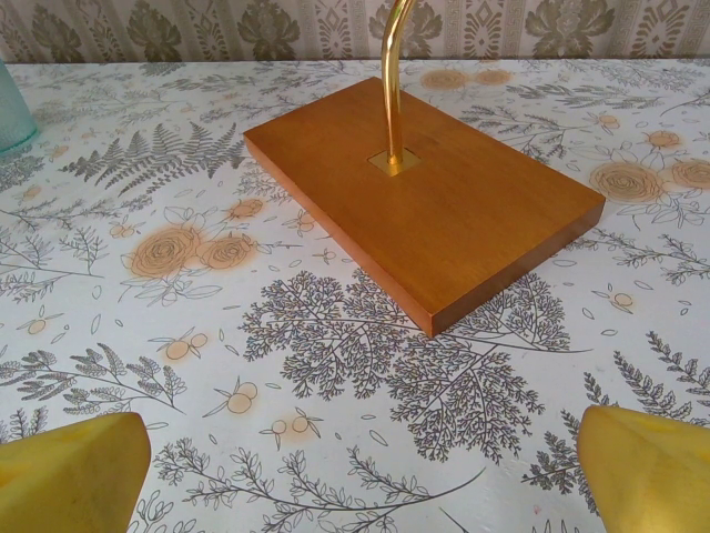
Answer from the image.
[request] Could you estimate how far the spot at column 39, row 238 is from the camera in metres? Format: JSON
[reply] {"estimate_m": 0.289}
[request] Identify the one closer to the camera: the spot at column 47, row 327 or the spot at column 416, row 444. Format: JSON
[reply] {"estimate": "spot at column 416, row 444"}
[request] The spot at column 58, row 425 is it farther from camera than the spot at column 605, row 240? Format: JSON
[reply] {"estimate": false}
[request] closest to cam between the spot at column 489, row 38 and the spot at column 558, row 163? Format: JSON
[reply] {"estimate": "spot at column 558, row 163"}
